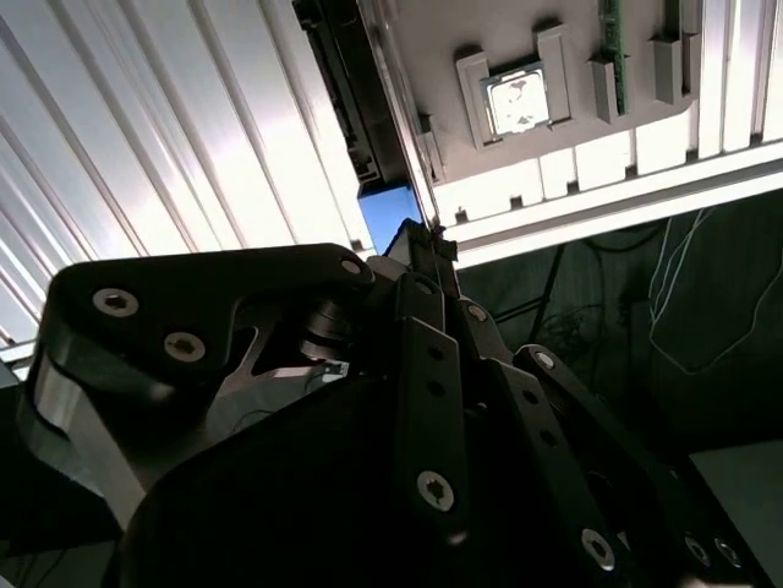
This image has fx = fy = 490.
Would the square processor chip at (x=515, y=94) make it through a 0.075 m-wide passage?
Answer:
Yes
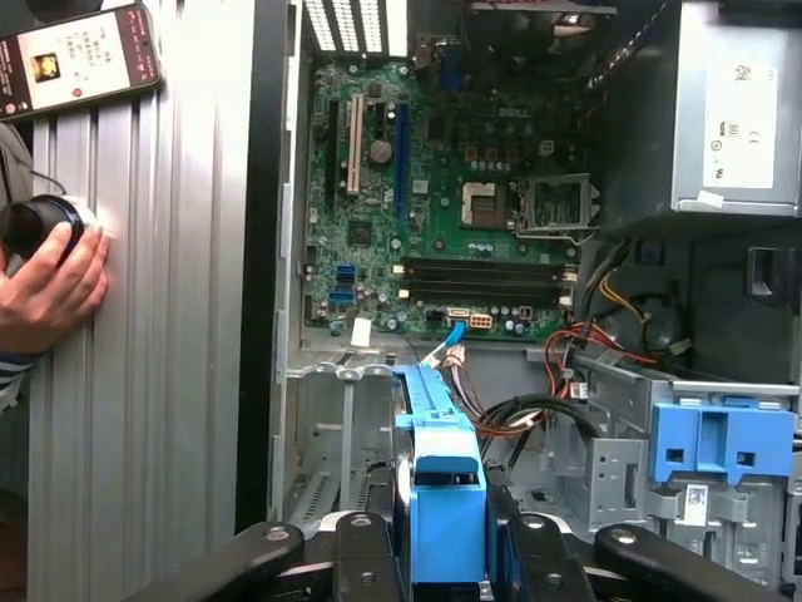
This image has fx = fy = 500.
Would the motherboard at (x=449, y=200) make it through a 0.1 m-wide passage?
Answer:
No
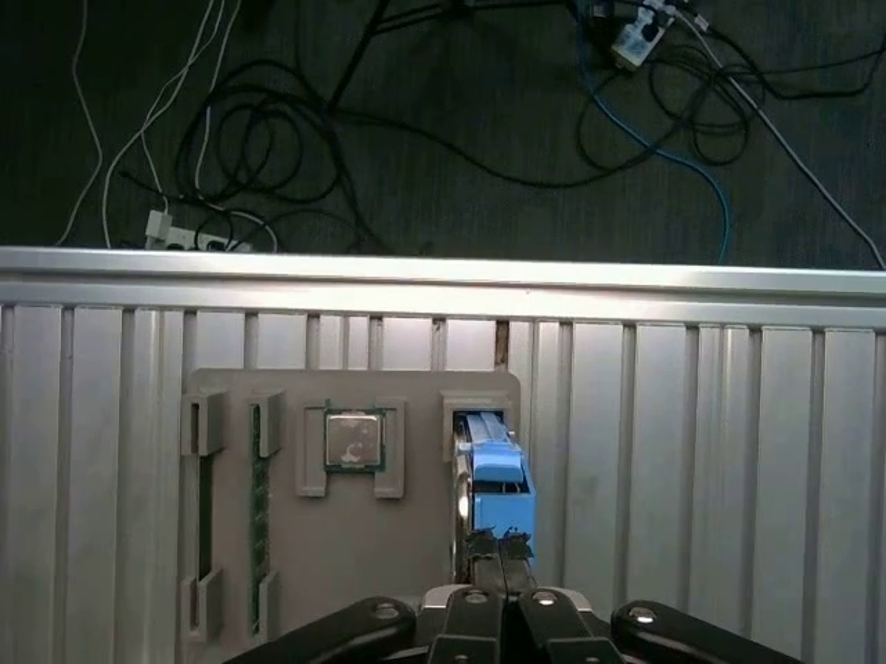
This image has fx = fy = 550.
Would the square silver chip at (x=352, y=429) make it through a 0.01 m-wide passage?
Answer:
No
